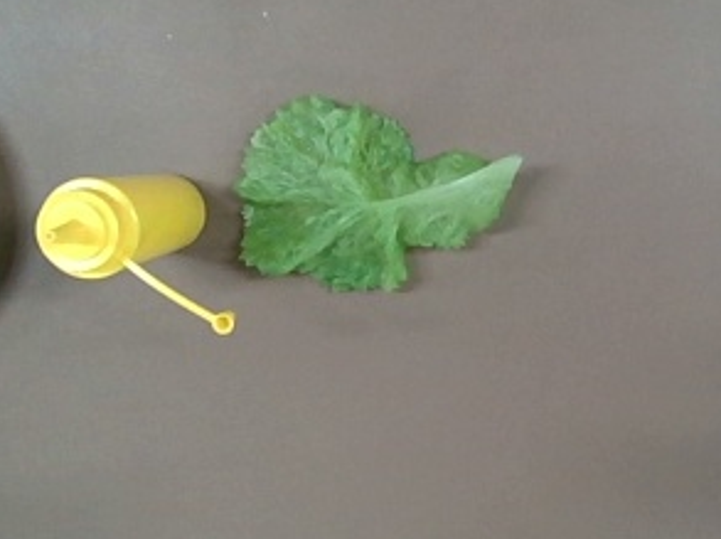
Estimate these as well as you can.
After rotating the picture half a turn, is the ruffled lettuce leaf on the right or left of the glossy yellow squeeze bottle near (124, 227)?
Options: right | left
left
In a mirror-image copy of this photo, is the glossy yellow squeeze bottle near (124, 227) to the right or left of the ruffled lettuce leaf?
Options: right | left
right
